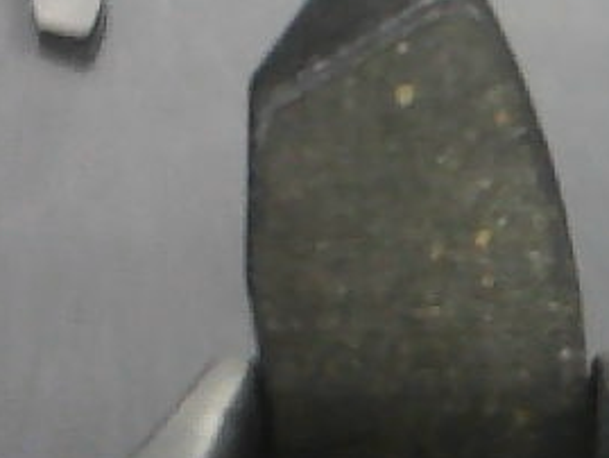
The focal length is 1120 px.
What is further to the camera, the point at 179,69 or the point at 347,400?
the point at 179,69

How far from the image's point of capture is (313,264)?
11.8 centimetres

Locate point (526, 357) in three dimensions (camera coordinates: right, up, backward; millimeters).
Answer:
(23, -14, -117)

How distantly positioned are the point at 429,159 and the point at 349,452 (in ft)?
0.105

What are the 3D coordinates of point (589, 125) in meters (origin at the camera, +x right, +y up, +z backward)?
(0.139, 0.050, -0.533)

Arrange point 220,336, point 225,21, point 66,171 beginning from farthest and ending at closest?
point 225,21 > point 66,171 > point 220,336

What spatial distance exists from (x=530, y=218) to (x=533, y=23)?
0.499 metres

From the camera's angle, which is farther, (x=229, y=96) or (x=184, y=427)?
(x=229, y=96)

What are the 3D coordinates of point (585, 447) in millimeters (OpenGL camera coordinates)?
(30, -23, -117)

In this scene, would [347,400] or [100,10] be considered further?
[100,10]

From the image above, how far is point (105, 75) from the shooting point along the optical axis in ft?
1.748

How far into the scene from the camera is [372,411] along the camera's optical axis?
11.9 centimetres

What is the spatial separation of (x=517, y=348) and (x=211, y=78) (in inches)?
17.08

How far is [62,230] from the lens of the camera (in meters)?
0.464

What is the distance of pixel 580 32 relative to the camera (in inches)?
23.17

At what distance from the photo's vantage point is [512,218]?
0.378ft

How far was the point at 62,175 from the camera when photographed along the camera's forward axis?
48.4 cm

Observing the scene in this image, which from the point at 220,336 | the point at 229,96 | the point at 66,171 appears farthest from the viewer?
the point at 229,96

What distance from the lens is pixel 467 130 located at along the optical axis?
115 millimetres

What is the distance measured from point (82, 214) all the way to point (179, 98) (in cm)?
8.3

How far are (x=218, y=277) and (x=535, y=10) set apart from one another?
0.855ft

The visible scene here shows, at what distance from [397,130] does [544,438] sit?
3.6cm

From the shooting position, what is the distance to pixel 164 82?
532 millimetres
